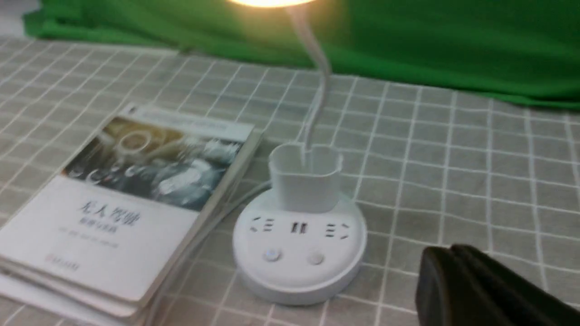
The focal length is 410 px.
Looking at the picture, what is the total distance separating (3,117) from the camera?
1.979ft

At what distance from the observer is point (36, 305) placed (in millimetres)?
387

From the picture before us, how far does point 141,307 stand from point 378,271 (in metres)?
0.219

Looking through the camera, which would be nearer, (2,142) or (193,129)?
(193,129)

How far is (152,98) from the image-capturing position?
62.1 cm

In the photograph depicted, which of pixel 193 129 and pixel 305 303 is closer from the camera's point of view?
pixel 305 303

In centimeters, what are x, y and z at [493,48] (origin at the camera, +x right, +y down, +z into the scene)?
(25.9, -16.2, 54.8)

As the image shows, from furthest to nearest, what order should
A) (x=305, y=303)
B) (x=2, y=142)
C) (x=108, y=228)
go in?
1. (x=2, y=142)
2. (x=108, y=228)
3. (x=305, y=303)

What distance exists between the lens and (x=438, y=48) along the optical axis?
22.54 inches

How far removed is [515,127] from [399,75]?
0.570 ft

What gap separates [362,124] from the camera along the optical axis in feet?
1.822

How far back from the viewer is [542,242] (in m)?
0.415

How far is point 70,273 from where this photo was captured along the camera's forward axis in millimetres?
378

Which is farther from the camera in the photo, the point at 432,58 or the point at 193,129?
the point at 432,58

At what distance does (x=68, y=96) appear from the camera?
63.3cm

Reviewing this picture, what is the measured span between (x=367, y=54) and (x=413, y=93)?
0.091 m

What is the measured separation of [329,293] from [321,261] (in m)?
0.030

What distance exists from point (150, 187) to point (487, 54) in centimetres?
46.3

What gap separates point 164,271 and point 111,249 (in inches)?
2.34

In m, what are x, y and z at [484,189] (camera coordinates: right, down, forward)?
(0.211, 0.022, 0.467)

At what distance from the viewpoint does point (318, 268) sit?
37.6 cm

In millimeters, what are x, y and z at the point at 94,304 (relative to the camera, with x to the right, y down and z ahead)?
(-179, 117, 361)

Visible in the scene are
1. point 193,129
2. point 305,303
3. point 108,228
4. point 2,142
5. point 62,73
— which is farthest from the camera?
point 62,73
